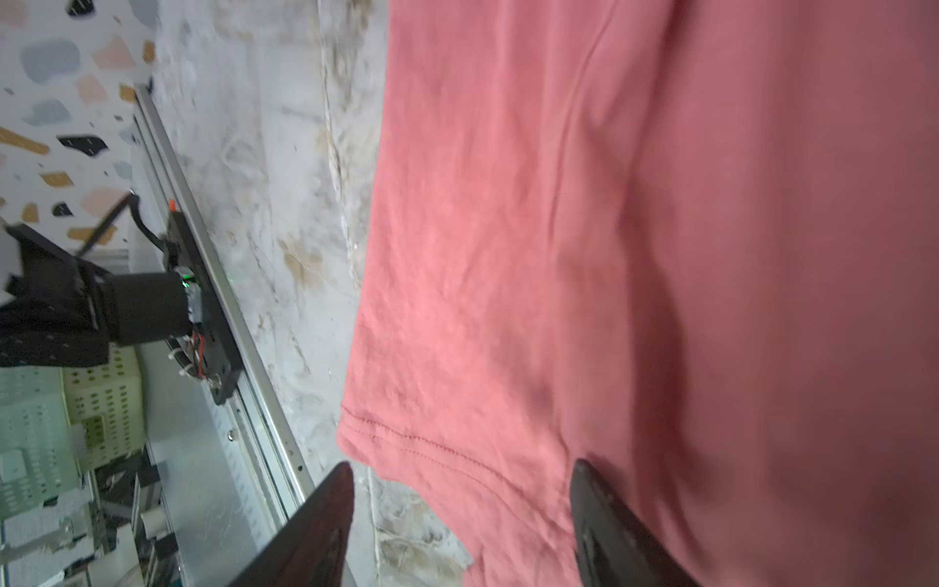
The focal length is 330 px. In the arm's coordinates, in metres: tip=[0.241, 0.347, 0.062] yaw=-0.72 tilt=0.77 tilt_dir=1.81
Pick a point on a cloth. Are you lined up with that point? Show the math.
Cloth: pixel (689, 373)
Going straight down, the gripper lands at: (515, 433)
Offset right in the image ≈ 0.052 m
Offset up in the image ≈ 0.029 m
Image right, in the arm's axes = (cos(yaw), sin(yaw)) = (cos(-0.72), sin(-0.72)) = (0.752, -0.659)
Image up, in the arm's axes = (-sin(yaw), cos(yaw)) = (0.659, 0.752)
Move = offset right · image right + offset up · image up = 0.052 · (0.752, -0.659) + 0.029 · (0.659, 0.752) = (0.058, -0.012) m
Target = tip + move = (0.241, 0.347) + (0.058, -0.012) = (0.299, 0.335) m
Distance to move = √(0.058² + (-0.012)²) = 0.059 m
Lined up (within 0.02 m)? 0.059 ≥ 0.02, so no
